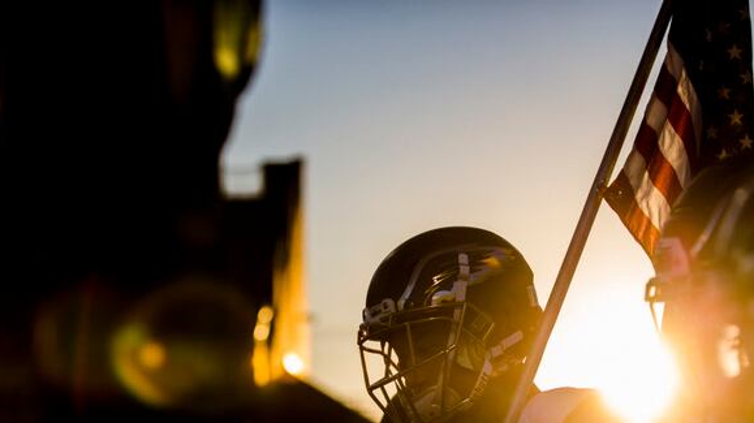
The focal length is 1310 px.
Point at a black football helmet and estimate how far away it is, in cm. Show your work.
Pixel: (703, 286)
Endpoints: (703, 169), (706, 398)
Apparent size = √((706 - 703)² + (398 - 169)²) = 229 px
Real size ≈ 27.2 cm
Depth = focal length × real size / apparent size = 1310 × 27.2 / 229 = 155.6 cm
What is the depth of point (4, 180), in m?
1.227
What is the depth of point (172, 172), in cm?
127.4
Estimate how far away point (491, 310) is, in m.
2.176
